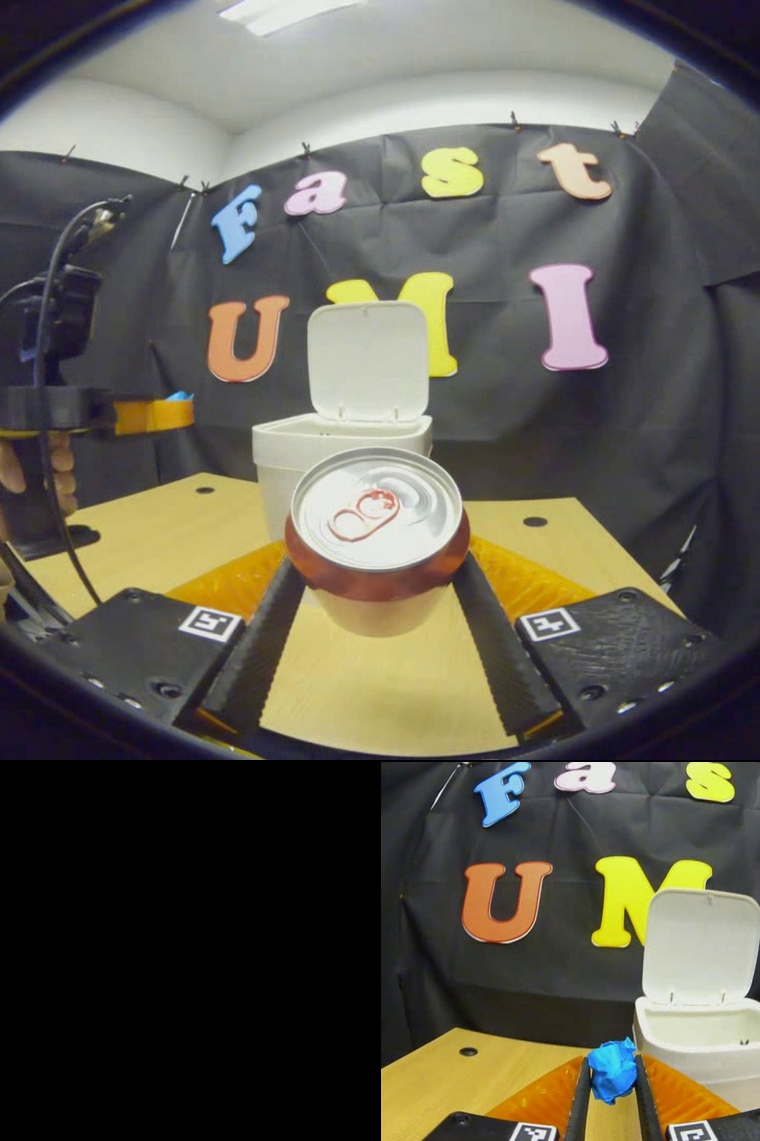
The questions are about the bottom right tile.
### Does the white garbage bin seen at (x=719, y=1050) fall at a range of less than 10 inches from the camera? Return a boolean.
true

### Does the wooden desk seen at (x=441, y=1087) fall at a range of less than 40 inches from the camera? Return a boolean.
true

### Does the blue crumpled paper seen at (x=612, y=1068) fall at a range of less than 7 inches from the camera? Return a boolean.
true

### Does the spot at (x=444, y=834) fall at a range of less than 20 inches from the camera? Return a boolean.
false

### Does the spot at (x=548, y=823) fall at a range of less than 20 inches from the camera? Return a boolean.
false

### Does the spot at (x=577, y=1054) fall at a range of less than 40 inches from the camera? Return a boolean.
true

